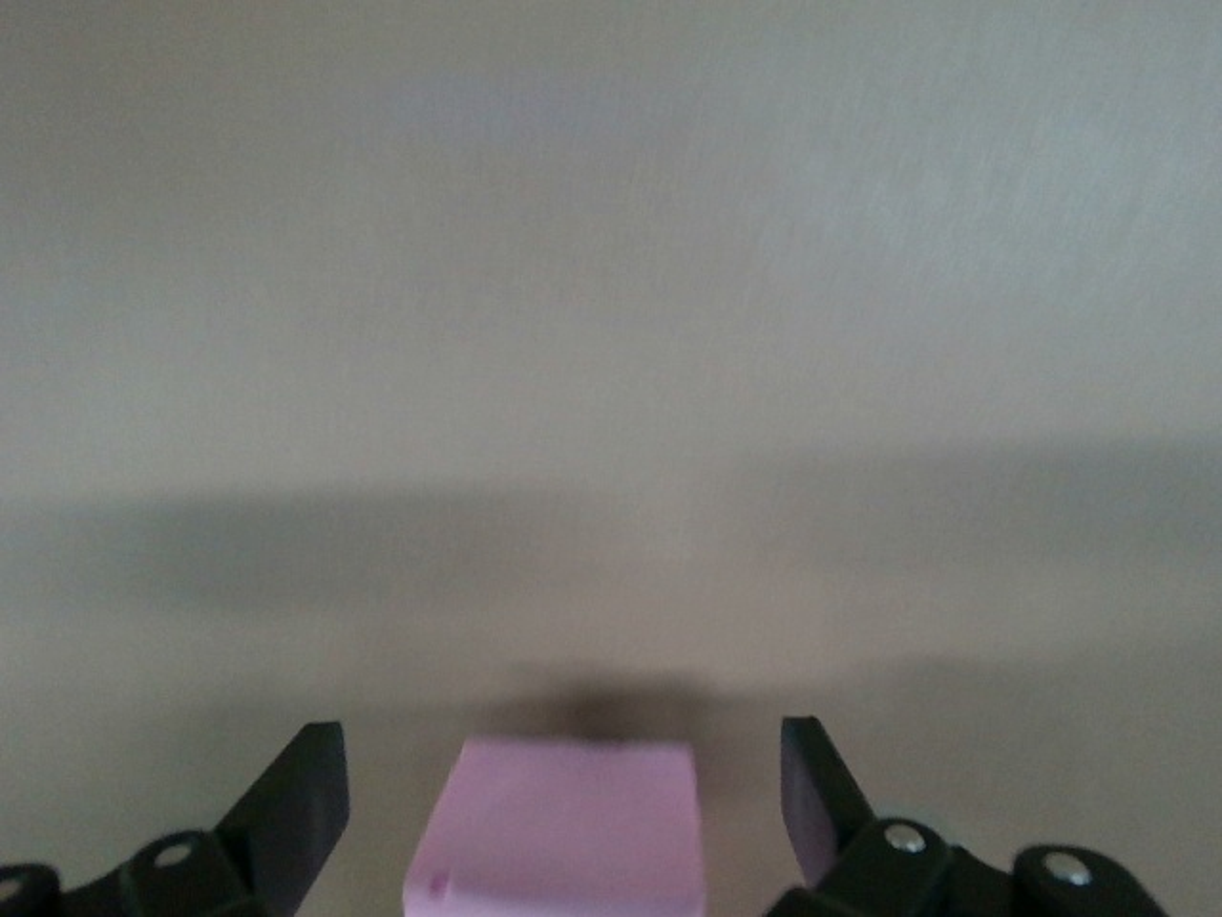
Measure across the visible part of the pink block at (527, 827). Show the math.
Physical size ≈ 6.1 cm
Edges: (426, 827), (699, 827)
Size in the image = 699 - 426 = 273 px
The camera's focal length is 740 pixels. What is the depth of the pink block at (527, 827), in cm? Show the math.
Distance from the camera = focal length * physical size / size in the image = 740 * 6.1 / 273 = 16.5 cm
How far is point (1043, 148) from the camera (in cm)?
18.2
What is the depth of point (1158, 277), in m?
0.184
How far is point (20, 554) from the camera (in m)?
0.211
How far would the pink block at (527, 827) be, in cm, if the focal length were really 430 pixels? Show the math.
Distance from the camera = focal length * physical size / size in the image = 430 * 6.1 / 273 = 9.6 cm
